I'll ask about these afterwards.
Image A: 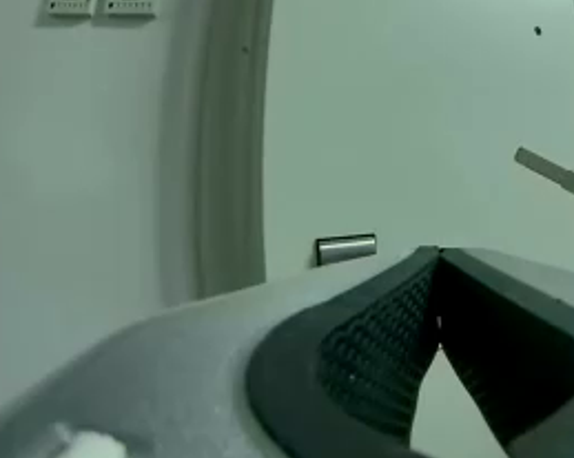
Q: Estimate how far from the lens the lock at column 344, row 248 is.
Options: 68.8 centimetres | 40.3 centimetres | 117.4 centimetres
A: 40.3 centimetres
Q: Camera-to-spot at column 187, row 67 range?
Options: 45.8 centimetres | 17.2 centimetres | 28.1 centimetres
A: 45.8 centimetres
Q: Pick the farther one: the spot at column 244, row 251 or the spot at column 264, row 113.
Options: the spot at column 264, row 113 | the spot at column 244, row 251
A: the spot at column 244, row 251
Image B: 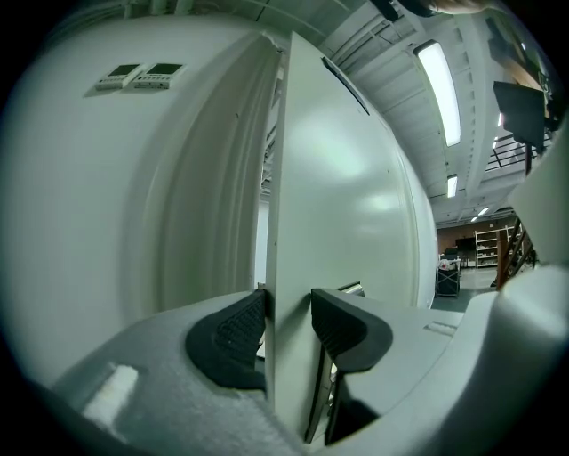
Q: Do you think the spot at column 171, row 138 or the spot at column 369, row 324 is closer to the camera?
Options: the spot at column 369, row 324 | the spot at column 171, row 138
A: the spot at column 369, row 324
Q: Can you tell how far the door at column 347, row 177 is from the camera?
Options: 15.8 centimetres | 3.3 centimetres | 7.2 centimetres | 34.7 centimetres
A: 15.8 centimetres
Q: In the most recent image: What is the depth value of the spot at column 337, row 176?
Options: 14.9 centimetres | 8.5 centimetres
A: 14.9 centimetres
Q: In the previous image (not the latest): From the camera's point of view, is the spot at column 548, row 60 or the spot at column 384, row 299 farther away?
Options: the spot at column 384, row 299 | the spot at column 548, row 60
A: the spot at column 548, row 60
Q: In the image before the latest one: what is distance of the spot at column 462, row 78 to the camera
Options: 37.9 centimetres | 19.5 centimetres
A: 37.9 centimetres
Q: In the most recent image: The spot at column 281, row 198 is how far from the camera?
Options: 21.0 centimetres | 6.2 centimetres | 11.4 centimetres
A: 11.4 centimetres
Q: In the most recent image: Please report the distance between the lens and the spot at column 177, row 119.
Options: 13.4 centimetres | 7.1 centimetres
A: 13.4 centimetres
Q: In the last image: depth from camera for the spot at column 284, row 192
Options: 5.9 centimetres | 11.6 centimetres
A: 11.6 centimetres
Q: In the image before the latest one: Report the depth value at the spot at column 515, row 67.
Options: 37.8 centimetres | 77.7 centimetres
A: 37.8 centimetres
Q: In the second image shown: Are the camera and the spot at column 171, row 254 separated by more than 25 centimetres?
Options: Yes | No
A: No
